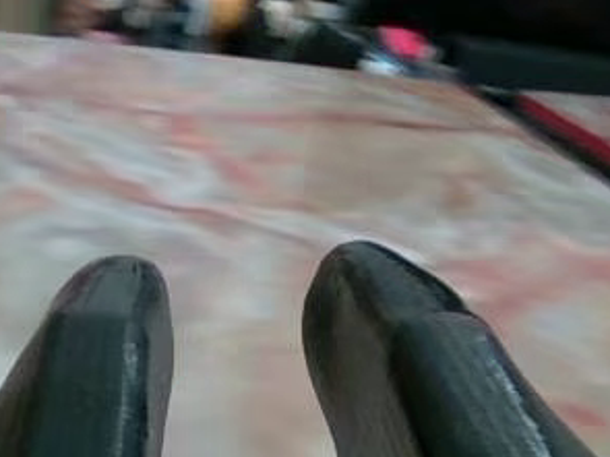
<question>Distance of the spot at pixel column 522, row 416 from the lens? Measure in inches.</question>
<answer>~2.7 inches</answer>
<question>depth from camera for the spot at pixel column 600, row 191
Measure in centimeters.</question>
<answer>~74.8 centimeters</answer>
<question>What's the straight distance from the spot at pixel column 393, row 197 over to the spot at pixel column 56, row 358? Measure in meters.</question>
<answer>~0.556 meters</answer>
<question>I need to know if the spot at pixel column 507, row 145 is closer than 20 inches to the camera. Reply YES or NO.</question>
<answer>NO</answer>
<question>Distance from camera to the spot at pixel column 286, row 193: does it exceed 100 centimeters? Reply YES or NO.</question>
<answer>NO</answer>
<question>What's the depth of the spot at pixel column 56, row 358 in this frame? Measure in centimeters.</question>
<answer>~6.9 centimeters</answer>
